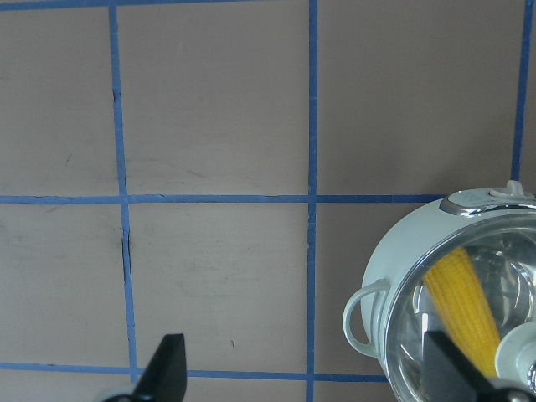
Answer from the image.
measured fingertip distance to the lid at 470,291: 0.293 meters
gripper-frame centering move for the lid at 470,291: 0.186 meters right; 0.054 meters down
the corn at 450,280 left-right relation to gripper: right
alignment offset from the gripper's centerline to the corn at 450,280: 0.167 meters right; 0.044 meters down
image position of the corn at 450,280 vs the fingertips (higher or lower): higher
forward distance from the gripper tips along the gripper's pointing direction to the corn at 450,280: 0.220 meters
